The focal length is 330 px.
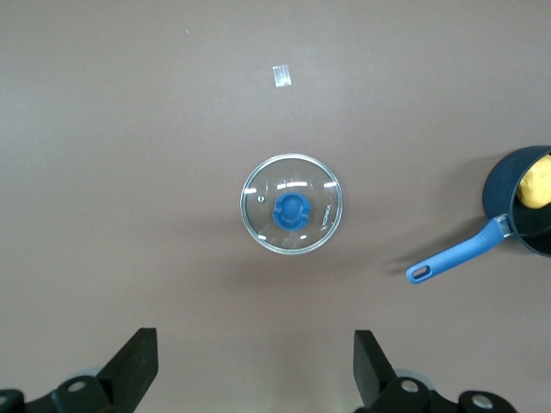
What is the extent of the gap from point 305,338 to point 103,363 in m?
0.386

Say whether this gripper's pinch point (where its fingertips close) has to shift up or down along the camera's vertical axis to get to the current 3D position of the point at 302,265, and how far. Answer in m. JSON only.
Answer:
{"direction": "down", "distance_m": 0.035}

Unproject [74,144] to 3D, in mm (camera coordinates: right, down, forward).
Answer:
(-337, -108, 548)

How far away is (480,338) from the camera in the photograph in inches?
24.20

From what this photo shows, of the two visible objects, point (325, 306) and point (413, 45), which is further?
point (325, 306)

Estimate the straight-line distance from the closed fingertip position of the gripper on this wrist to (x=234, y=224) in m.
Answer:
0.416

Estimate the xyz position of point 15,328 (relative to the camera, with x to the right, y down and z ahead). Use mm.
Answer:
(-487, 219, 615)

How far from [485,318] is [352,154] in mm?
393

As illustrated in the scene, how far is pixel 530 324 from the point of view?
0.608 metres

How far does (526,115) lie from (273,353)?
0.595m

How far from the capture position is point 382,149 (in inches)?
21.51

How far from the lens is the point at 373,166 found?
0.552 meters

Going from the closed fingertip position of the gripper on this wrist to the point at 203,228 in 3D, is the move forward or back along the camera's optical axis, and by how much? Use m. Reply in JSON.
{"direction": "forward", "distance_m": 0.412}

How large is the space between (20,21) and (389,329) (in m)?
0.794

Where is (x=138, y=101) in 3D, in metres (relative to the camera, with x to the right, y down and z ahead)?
(-0.225, -0.174, 0.533)

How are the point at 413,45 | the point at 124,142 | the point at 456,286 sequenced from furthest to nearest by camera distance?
the point at 456,286 → the point at 124,142 → the point at 413,45

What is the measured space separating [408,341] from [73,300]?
62.2 centimetres

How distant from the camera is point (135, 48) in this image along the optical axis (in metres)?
0.516

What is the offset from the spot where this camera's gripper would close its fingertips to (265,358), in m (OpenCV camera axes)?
(-0.013, 0.217, 0.462)

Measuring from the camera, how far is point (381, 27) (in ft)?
1.665

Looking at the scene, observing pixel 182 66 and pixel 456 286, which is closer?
pixel 182 66

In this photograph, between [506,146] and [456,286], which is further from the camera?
[456,286]

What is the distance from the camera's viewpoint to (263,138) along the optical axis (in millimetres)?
544

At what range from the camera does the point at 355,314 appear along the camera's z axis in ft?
1.993

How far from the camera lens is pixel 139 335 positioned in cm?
13.9

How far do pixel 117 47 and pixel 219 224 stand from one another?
32.1 centimetres

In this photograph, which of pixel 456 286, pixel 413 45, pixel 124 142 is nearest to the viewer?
pixel 413 45
